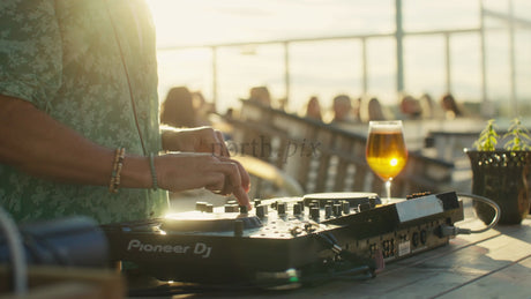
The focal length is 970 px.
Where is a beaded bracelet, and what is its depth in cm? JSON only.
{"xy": [117, 170], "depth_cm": 153.0}
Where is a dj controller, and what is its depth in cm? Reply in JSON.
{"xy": [285, 237], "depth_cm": 129.5}
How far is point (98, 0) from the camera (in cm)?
175.7
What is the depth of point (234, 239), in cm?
131.3
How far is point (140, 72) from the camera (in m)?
1.878
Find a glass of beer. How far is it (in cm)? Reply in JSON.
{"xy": [386, 150], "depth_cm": 212.9}
